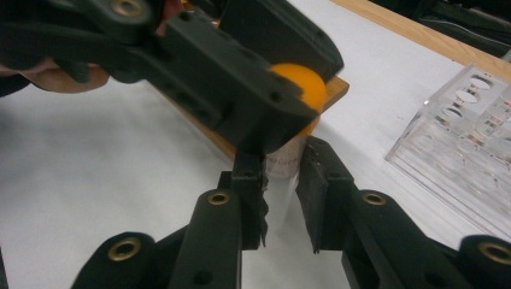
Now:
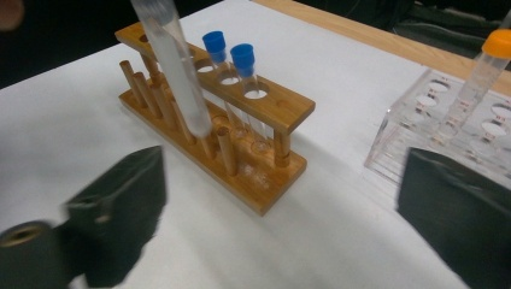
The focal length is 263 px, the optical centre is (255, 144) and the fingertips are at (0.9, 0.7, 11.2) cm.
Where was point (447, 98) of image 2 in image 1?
[489, 96]
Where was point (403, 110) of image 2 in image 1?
[440, 103]
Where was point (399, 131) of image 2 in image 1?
[426, 128]
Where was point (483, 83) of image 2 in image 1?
out of view
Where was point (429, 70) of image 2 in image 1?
[471, 64]
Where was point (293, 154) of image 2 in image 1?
[313, 138]
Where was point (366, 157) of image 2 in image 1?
[389, 150]
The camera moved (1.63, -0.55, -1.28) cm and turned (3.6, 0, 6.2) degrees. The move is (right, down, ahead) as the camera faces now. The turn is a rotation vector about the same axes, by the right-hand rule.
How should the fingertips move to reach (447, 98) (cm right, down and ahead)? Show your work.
Match in image 1: (489, 96)
Lens distortion: small
With the camera's turn undone = (489, 96) rotated by (-3.6, 0, -6.2) degrees = (481, 88)
Parallax in x = 481 - 447 = 34 px
Pixels from centre = 481 - 255 = 226 px
Depth = (focal length * move right - pixels from centre * move ahead) / parallax = (263 * 1.63 - 226 * (-1.28)) / 34 = (428.69 - (-289.28)) / 34 = 717.97 / 34 = 21.1 cm
Right of the camera ~ 15.6 cm
Down from the camera ~ -3.7 cm
Offset = (right, down, depth) - fingertips = (15.6, -3.7, 21.1) - (0.9, 0.7, 11.2) = (14.7, -4.4, 9.9) cm
Would closing now pinch that exact spot? no
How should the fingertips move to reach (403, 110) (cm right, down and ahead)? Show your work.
Match in image 1: (440, 103)
Lens distortion: small
With the camera's turn undone = (440, 103) rotated by (-3.6, 0, -6.2) degrees = (434, 100)
Parallax in x = 434 - 403 = 31 px
Pixels from centre = 434 - 255 = 179 px
Depth = (focal length * move right - pixels from centre * move ahead) / parallax = (263 * 1.63 - 179 * (-1.28)) / 31 = (428.69 - (-229.12)) / 31 = 657.81 / 31 = 21.2 cm
Right of the camera = (x - centre x) * depth / focal length = (403 - 255) * 21.2 / 263 = 11.9 cm
Down from the camera = (y - centre y) * depth / focal length = (110 - 144) * 21.2 / 263 = -2.7 cm
Offset = (right, down, depth) - fingertips = (11.9, -2.7, 21.2) - (0.9, 0.7, 11.2) = (11.0, -3.4, 10.0) cm
Would closing now pinch that exact spot? no
